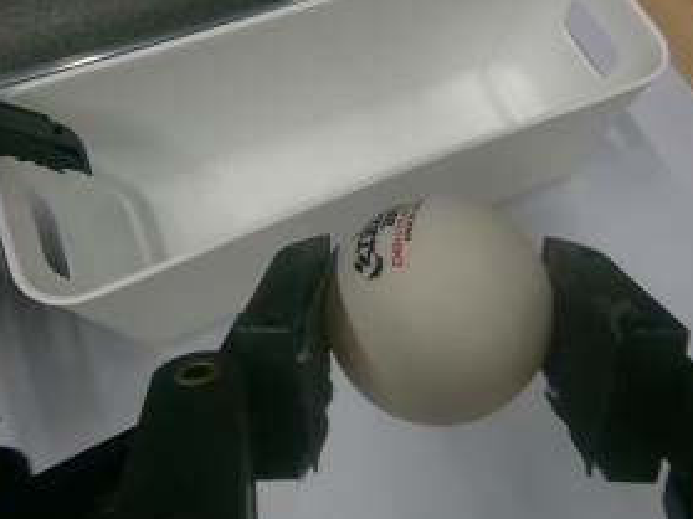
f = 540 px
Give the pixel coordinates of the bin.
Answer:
x=291, y=78
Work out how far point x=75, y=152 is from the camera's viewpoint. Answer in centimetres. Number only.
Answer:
19.9
